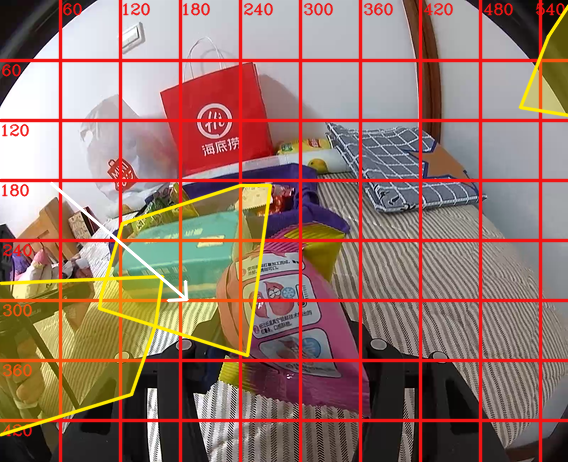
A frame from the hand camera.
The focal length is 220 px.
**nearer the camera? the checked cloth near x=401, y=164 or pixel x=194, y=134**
The checked cloth near x=401, y=164.

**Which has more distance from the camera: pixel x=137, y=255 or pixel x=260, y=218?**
Pixel x=260, y=218.

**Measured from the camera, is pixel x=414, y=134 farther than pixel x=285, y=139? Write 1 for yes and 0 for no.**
0

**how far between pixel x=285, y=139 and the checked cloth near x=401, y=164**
32.1 centimeters.

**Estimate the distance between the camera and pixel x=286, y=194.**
34.1 centimeters.

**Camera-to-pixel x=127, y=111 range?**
36.8 centimeters.

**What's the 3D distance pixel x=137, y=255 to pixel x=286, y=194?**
23.5 centimeters.

